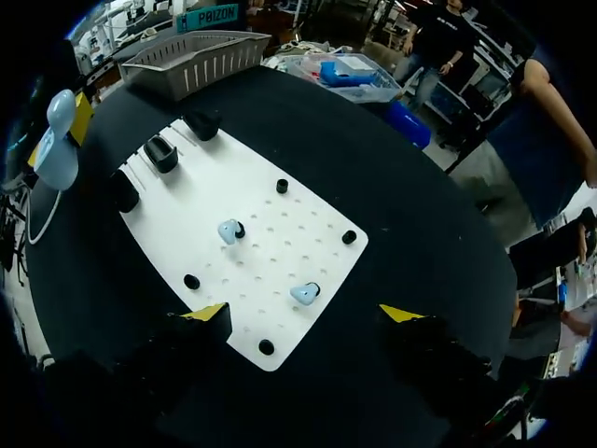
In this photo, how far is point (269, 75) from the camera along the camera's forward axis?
11.68 inches

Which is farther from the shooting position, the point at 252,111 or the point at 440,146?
the point at 440,146

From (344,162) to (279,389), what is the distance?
259 millimetres

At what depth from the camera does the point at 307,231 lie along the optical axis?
0.593 ft

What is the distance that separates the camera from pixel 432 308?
0.187 meters

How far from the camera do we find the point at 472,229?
25.1 cm

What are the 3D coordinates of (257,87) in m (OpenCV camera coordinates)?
(-0.079, -0.261, 0.271)

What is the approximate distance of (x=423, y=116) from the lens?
6.188 ft

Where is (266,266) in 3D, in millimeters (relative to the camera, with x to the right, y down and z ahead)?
(-31, 27, 163)

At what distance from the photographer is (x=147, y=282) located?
14.2 centimetres

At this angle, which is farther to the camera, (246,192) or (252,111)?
(252,111)

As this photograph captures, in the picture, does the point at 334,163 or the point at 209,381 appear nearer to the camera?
the point at 209,381

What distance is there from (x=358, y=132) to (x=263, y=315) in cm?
27.8

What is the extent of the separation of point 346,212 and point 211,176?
148 millimetres

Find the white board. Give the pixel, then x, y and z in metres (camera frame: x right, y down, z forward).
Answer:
(187,224), at (-0.108, -0.009, 0.161)

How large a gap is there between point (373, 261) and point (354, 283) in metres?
0.033

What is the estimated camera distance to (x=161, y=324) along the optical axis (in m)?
0.061

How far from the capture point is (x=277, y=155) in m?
0.218
